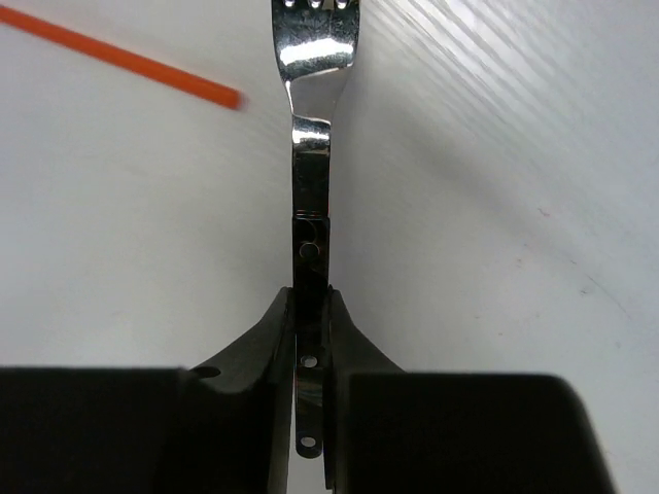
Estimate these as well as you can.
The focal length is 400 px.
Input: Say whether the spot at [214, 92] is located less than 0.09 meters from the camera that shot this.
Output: No
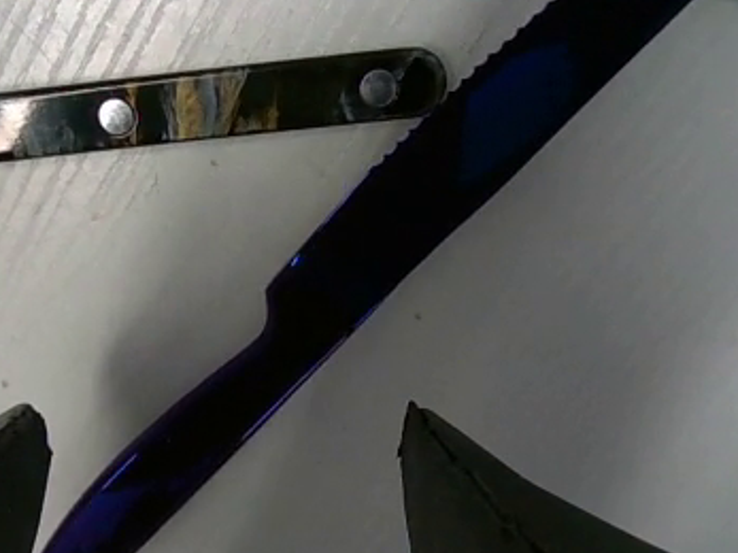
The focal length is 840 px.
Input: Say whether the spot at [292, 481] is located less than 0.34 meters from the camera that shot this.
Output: Yes
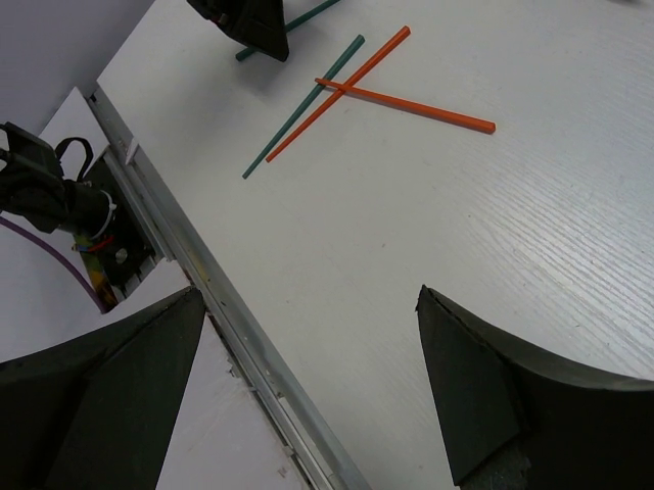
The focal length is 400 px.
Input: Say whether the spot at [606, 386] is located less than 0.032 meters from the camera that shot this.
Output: No
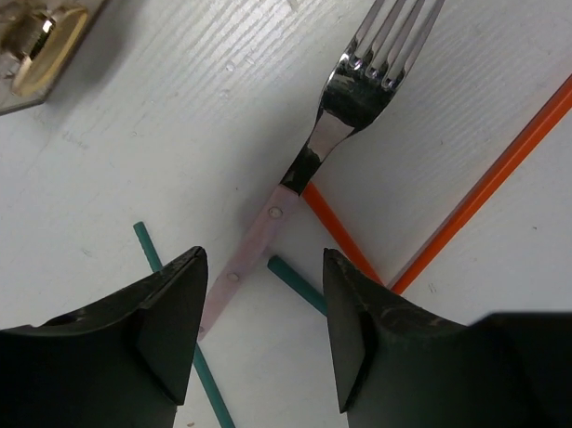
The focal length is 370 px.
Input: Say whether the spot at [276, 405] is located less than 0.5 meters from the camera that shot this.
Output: Yes
